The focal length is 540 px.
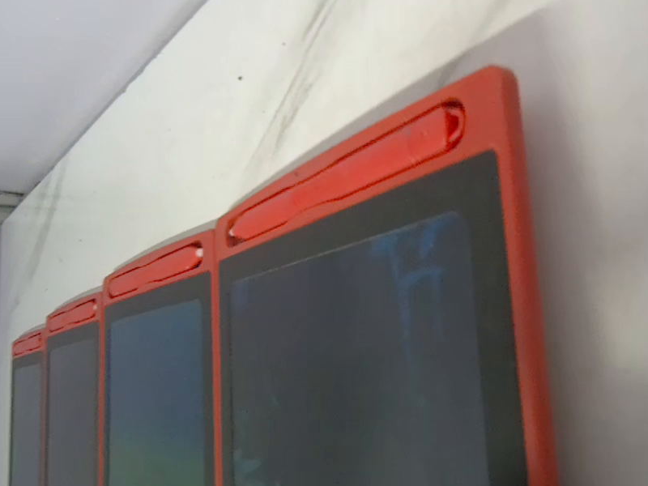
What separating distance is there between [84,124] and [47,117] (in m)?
0.05

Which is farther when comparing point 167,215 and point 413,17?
point 167,215

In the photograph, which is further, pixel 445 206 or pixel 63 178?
pixel 63 178

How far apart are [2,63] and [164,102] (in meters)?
0.16

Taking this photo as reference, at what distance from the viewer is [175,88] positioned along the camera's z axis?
0.28 m

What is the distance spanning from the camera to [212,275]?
0.715 feet

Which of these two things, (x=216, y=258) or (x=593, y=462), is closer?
(x=593, y=462)

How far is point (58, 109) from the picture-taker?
0.46 meters

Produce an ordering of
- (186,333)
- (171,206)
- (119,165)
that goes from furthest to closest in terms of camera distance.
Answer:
1. (119,165)
2. (171,206)
3. (186,333)

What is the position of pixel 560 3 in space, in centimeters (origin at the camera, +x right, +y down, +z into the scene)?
(4.8, -4.5, 10.3)

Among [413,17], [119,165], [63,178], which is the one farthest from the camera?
[63,178]

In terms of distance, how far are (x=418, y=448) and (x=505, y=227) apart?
0.05 metres

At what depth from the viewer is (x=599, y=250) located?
93 mm

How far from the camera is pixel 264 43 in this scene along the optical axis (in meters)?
0.21

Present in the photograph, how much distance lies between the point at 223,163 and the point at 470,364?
0.501 feet

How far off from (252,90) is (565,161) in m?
0.14

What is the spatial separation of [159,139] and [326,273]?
171 mm

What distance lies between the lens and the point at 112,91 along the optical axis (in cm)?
38.2

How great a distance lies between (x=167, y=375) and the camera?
9.92 inches

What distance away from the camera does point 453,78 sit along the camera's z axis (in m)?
0.13

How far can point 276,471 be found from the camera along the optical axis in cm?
17.0

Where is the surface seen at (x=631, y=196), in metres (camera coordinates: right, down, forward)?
(0.055, -0.008, 0.088)

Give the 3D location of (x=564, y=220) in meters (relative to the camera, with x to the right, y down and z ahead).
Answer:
(0.047, -0.004, 0.100)
